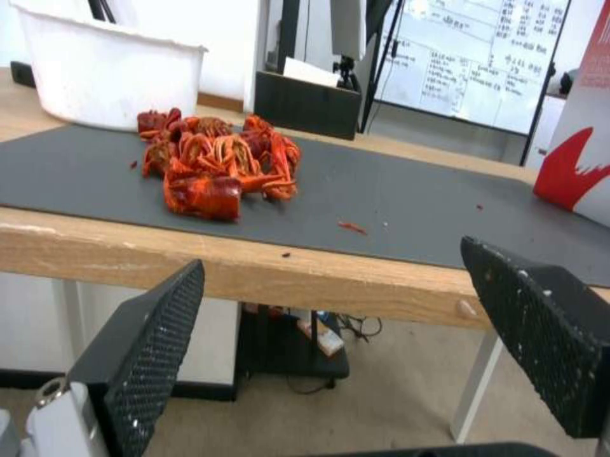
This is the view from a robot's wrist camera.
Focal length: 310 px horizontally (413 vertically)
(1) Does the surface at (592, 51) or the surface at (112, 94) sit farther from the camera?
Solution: The surface at (592, 51).
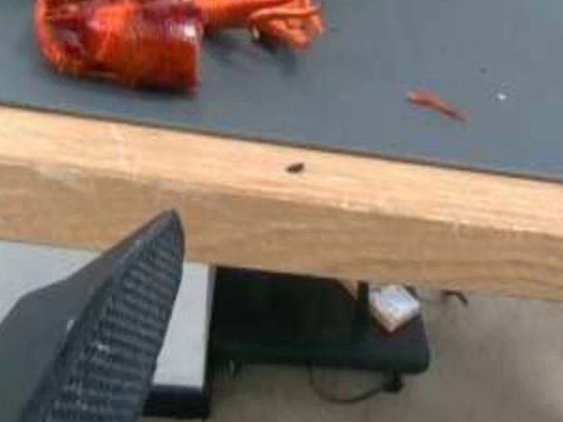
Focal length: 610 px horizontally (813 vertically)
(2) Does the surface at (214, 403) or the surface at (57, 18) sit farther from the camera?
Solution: The surface at (214, 403).
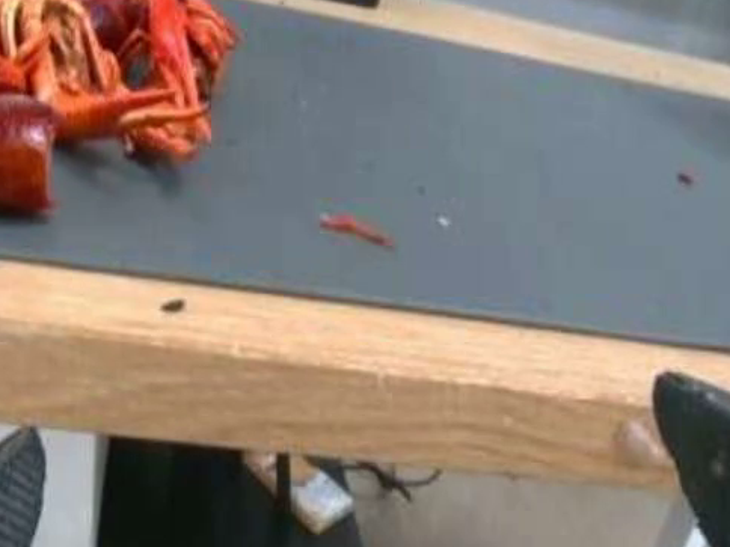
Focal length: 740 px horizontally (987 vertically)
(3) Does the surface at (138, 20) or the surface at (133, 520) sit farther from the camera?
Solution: The surface at (133, 520).
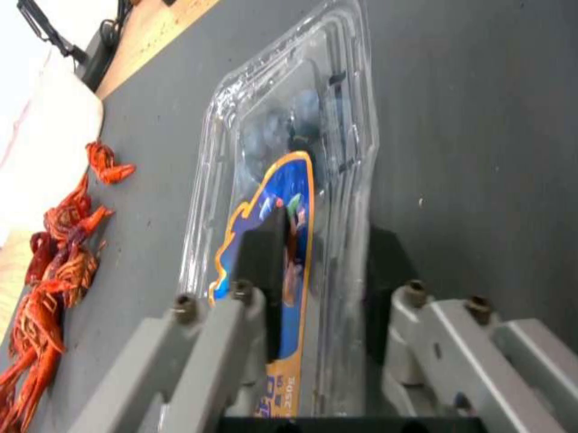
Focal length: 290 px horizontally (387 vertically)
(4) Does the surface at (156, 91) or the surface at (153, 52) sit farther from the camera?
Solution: The surface at (153, 52).
